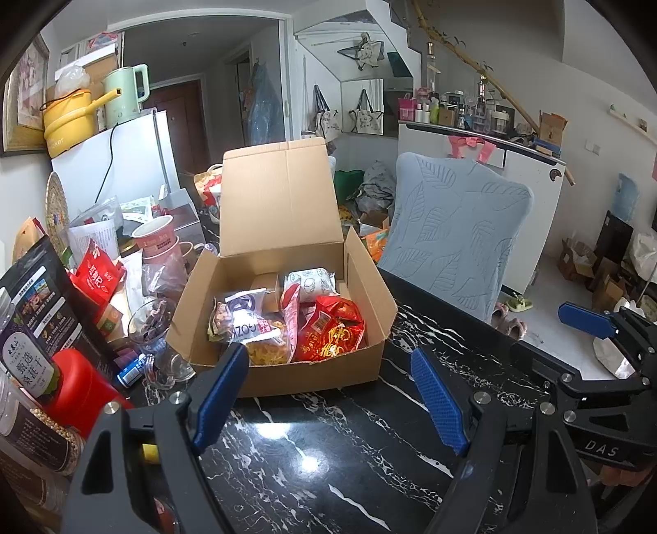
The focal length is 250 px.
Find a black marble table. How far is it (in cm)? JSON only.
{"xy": [320, 444], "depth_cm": 25.2}
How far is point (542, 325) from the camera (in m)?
1.191
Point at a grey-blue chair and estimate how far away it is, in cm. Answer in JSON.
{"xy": [456, 230], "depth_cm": 66.0}
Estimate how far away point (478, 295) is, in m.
0.637
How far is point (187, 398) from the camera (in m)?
0.071
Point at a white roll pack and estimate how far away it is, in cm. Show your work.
Pixel: (312, 281)
Edges: (307, 269), (313, 302)
Size in pixels = sqrt((313 - 307)**2 + (302 - 269)**2) = 34 px
Physical size ~ 6.0 cm
Distance from the camera = focal length * physical size / size in pixels = 250 * 6.0 / 34 = 44.1 cm
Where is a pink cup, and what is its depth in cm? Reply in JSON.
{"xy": [158, 238], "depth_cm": 36.0}
